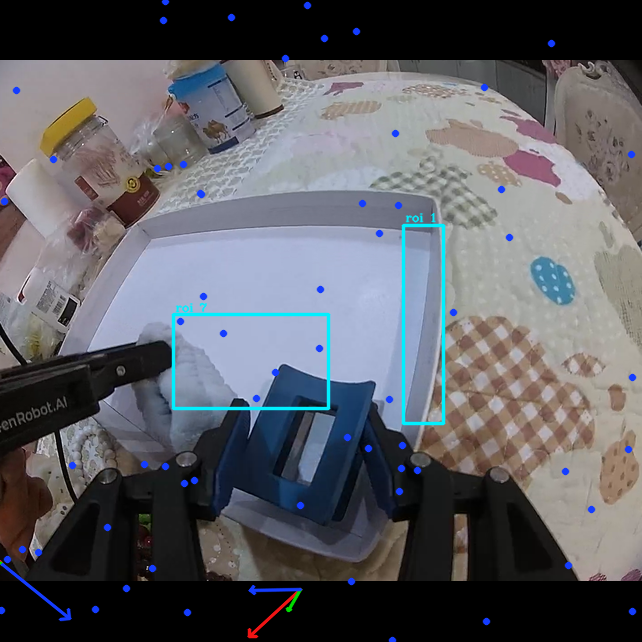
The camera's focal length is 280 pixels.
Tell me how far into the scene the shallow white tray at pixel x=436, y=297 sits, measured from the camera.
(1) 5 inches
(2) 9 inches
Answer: 1
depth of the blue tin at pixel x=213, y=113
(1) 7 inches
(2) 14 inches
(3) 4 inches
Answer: 2
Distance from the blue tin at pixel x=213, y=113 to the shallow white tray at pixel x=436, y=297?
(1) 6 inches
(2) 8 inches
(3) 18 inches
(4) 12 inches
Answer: 3
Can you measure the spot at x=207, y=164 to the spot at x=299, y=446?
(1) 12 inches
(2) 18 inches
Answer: 2
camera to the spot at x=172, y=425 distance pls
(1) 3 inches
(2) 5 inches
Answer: 2
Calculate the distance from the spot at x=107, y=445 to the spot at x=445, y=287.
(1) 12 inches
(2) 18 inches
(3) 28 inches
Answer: 1
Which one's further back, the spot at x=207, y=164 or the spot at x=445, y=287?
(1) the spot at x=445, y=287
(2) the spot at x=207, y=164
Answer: 2
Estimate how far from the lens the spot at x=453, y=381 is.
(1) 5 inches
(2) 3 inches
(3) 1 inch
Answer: 1
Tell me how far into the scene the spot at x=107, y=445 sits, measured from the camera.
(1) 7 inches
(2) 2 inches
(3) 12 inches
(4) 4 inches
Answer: 1
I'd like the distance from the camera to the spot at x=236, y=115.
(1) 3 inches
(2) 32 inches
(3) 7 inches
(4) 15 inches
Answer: 4
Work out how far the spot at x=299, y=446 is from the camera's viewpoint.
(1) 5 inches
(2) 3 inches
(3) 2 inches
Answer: 1
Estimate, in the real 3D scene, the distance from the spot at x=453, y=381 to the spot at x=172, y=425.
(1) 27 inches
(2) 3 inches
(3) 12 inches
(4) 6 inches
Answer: 4
